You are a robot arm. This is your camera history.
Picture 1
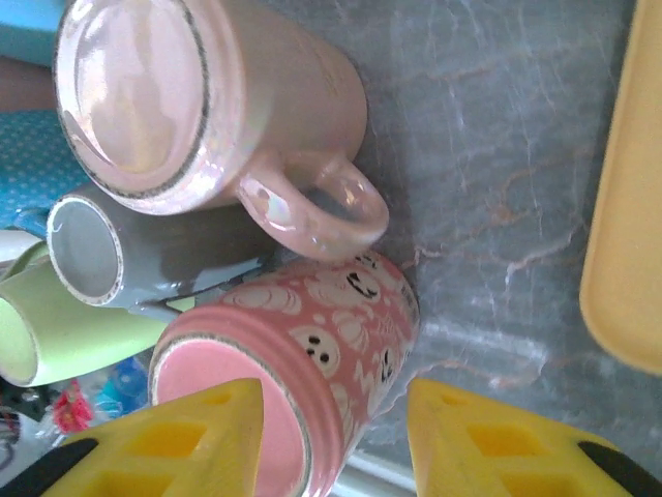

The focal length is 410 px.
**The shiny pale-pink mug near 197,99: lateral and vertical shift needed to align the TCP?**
0.042 metres left and 0.059 metres up.

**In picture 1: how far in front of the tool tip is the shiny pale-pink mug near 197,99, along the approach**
Around 0.060 metres.

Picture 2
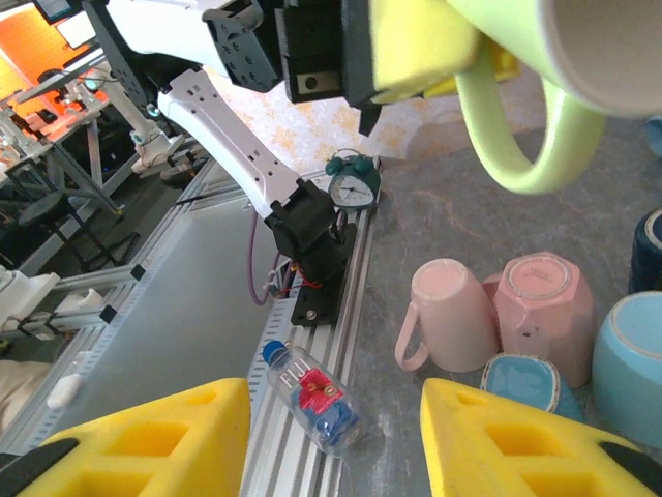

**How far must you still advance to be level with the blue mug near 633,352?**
Around 0.140 metres.

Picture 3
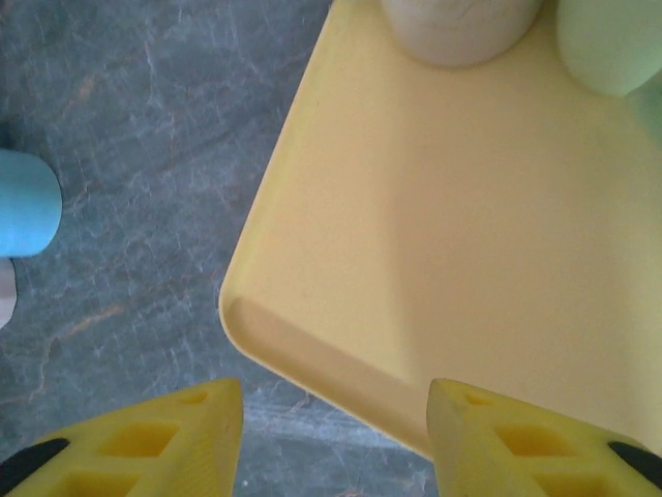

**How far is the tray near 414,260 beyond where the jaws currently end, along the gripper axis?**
Around 0.136 metres.

